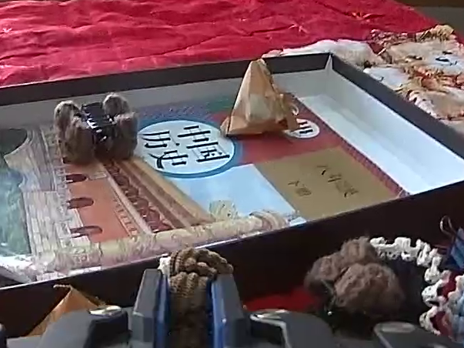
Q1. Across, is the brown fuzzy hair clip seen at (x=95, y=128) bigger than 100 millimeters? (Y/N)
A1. N.

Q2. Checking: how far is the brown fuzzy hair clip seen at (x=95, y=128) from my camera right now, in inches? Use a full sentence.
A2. Looking through the camera, the brown fuzzy hair clip seen at (x=95, y=128) is about 15 inches away.

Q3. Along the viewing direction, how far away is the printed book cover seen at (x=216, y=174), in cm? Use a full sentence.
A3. The depth of the printed book cover seen at (x=216, y=174) is 38 centimeters.

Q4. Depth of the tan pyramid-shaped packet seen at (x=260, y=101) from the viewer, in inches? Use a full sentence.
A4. In this image, the depth of the tan pyramid-shaped packet seen at (x=260, y=101) is roughly 16 inches.

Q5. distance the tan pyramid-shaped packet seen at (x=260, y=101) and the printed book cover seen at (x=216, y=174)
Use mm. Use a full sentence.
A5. In the real scene, the tan pyramid-shaped packet seen at (x=260, y=101) and the printed book cover seen at (x=216, y=174) are separated by 70 millimeters, point to point.

